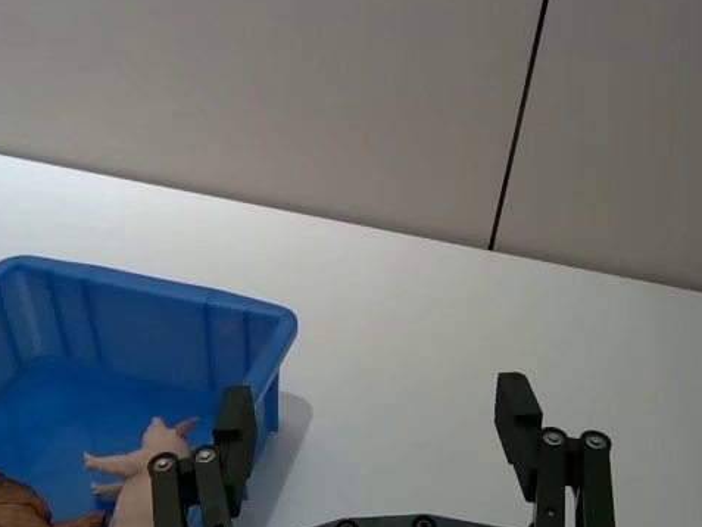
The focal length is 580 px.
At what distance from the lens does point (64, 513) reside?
28.2 centimetres

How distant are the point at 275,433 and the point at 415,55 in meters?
0.31

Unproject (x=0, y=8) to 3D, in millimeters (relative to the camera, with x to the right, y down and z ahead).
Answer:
(-333, -243, 545)

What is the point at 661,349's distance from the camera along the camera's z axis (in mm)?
418

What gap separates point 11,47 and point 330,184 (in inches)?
13.53

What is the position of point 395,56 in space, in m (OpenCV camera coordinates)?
(0.036, -0.169, 0.469)

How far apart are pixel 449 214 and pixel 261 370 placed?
297mm

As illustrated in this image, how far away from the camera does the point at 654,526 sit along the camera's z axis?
0.972ft

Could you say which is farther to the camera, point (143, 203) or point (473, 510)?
point (143, 203)

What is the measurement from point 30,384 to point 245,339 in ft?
0.45

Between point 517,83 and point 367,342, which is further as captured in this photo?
point 517,83

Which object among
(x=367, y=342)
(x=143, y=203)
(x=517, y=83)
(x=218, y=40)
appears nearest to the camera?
(x=367, y=342)

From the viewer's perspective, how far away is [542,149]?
472 mm

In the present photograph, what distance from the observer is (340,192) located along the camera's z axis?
54.4 cm

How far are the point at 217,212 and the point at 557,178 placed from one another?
0.31m

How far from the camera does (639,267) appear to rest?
1.632ft

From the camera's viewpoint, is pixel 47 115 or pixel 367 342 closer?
pixel 367 342

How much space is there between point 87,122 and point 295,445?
0.42 metres

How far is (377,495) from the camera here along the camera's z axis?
0.992 ft

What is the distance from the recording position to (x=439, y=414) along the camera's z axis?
1.158ft

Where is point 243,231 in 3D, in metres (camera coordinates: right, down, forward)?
(-0.096, -0.029, 0.521)

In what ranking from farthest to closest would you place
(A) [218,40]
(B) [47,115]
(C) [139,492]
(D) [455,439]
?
(B) [47,115], (A) [218,40], (D) [455,439], (C) [139,492]

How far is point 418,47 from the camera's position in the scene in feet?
1.51
